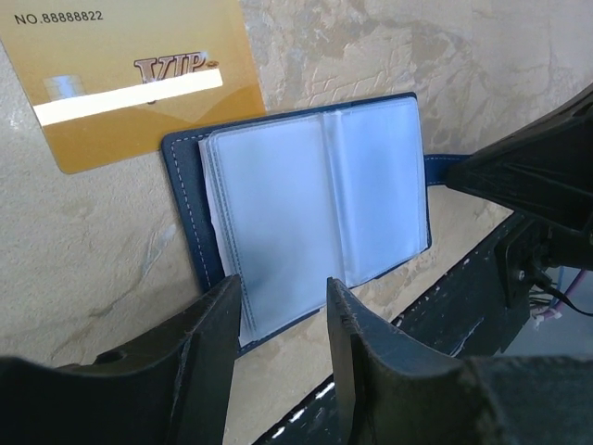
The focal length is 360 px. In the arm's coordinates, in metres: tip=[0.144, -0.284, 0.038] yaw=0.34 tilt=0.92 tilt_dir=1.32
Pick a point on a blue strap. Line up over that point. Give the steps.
Blue strap: at (437, 164)
Going straight down, the gripper lands at: (258, 275)
Error right in the picture ≈ 0.142 m
Error up in the picture ≈ 0.054 m
Picture right, in the arm's axes = (cos(yaw), sin(yaw)) = (cos(0.34), sin(0.34)) = (0.943, 0.333)
Picture up, in the arm's axes = (-sin(yaw), cos(yaw)) = (-0.333, 0.943)
Move = error right × picture right + error up × picture up = 0.142 × (0.943, 0.333) + 0.054 × (-0.333, 0.943) = (0.116, 0.098) m
Goal = tip + move = (0.144, -0.284) + (0.116, 0.098) = (0.260, -0.186) m
Distance to move = √(0.116² + 0.098²) = 0.152 m
Lined up before moving (within 0.02 m)? 0.152 ≥ 0.02, so no
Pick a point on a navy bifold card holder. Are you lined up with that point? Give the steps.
Navy bifold card holder: at (299, 198)
Going straight down, the gripper lands at: (258, 275)
Error right in the picture ≈ 0.021 m
Error up in the picture ≈ 0.034 m
Picture right, in the arm's axes = (cos(yaw), sin(yaw)) = (cos(0.34), sin(0.34)) = (0.943, 0.333)
Picture up, in the arm's axes = (-sin(yaw), cos(yaw)) = (-0.333, 0.943)
Move = error right × picture right + error up × picture up = 0.021 × (0.943, 0.333) + 0.034 × (-0.333, 0.943) = (0.008, 0.039) m
Goal = tip + move = (0.144, -0.284) + (0.008, 0.039) = (0.152, -0.245) m
Distance to move = √(0.008² + 0.039²) = 0.040 m
Lined up (within 0.02 m)? 0.040 ≥ 0.02, so no
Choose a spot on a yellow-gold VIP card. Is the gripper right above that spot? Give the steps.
Yellow-gold VIP card: at (118, 74)
Going straight down, the gripper lands at: (258, 275)
Error right in the picture ≈ -0.054 m
Error up in the picture ≈ 0.079 m
Picture right, in the arm's axes = (cos(yaw), sin(yaw)) = (cos(0.34), sin(0.34)) = (0.943, 0.333)
Picture up, in the arm's axes = (-sin(yaw), cos(yaw)) = (-0.333, 0.943)
Move = error right × picture right + error up × picture up = -0.054 × (0.943, 0.333) + 0.079 × (-0.333, 0.943) = (-0.077, 0.057) m
Goal = tip + move = (0.144, -0.284) + (-0.077, 0.057) = (0.067, -0.227) m
Distance to move = √((-0.077)² + 0.057²) = 0.096 m
Lined up (within 0.02 m)? 0.096 ≥ 0.02, so no
